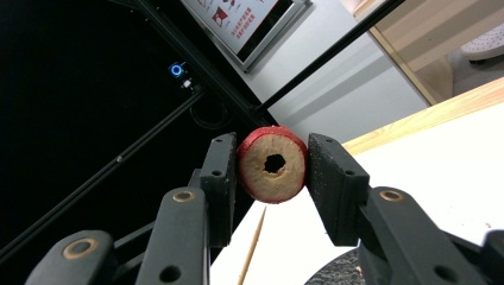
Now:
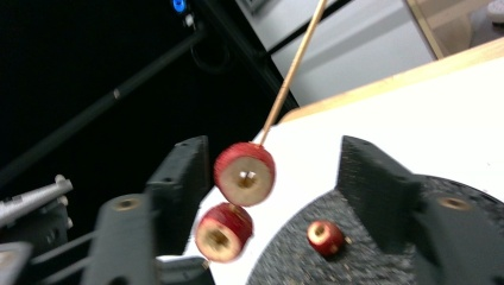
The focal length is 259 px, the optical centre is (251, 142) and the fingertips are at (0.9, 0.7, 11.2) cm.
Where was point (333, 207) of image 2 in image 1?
[340, 279]
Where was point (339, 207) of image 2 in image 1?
[346, 279]
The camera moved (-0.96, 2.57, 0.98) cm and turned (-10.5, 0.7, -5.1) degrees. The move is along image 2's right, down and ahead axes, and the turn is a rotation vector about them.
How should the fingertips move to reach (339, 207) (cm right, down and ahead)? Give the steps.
Match in image 1: (346, 279)
Lens distortion: small
Corrected for the turn = (346, 279) rotated by (10.5, -0.7, 5.1) degrees = (326, 230)
Parallax in y = 230 - 207 = 23 px
Pixels from centre = 230 - 142 = 88 px
Depth = (focal length × move down - pixels from centre × move ahead) / parallax = (259 × 2.57 - 88 × 0.98) / 23 = (665.63 - 86.24) / 23 = 579.39 / 23 = 25.2 cm
Right of the camera = (x - centre x) × depth / focal length = (339 - 251) × 25.2 / 259 = 8.6 cm
Down from the camera = (y - centre y) × depth / focal length = (207 - 142) × 25.2 / 259 = 6.3 cm
Offset = (right, down, depth) - fingertips = (8.6, 6.3, 25.2) - (0.9, 0.7, 11.2) = (7.7, 5.6, 14.0) cm
Between the fingers? no
